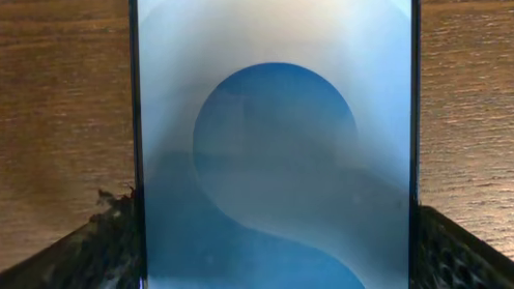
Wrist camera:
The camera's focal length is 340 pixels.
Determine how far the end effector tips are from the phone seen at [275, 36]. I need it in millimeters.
52
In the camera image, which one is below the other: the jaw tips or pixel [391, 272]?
pixel [391, 272]
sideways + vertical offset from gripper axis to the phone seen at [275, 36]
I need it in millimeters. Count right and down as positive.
(-1, -49)
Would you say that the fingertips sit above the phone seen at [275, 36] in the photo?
no
